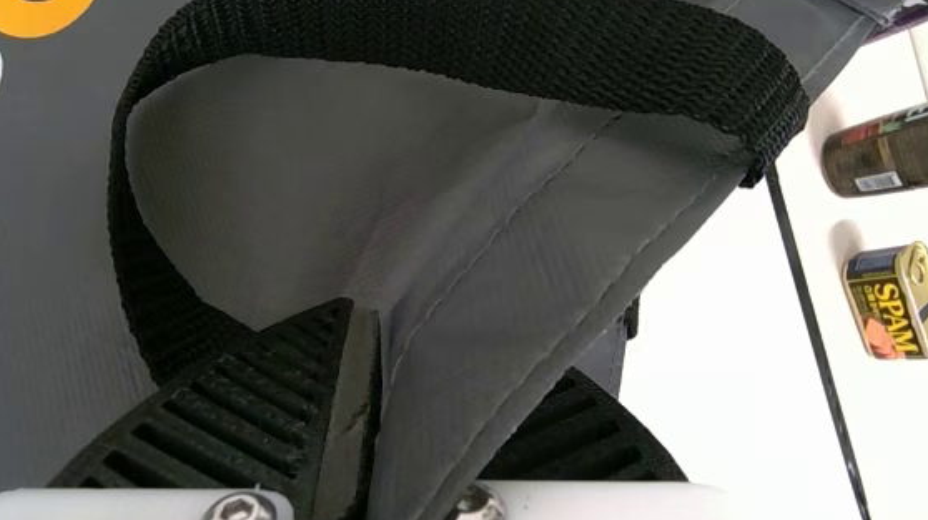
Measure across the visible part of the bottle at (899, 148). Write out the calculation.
Real size ≈ 6.1 cm
Endpoints: (890, 115), (910, 189)
Size in the image = √((910 − 890)² + (189 − 115)²) = 77 px
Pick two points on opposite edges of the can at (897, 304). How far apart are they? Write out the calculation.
Real size ≈ 9.3 cm
Endpoints: (880, 250), (915, 357)
Size in the image = √((915 − 880)² + (357 − 250)²) = 113 px
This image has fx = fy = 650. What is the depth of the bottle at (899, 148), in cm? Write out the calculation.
Depth = focal length × real size / size in the image = 650 × 6.1 / 77 = 51.5 cm
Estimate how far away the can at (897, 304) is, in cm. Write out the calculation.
Depth = focal length × real size / size in the image = 650 × 9.3 / 113 = 53.5 cm
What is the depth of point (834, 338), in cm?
54.2
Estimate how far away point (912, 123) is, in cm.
49.4
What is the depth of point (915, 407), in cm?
59.7
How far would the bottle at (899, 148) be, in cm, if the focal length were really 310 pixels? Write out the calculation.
Depth = focal length × real size / size in the image = 310 × 6.1 / 77 = 24.6 cm
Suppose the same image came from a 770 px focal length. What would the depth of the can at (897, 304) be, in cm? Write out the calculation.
Depth = focal length × real size / size in the image = 770 × 9.3 / 113 = 63.4 cm
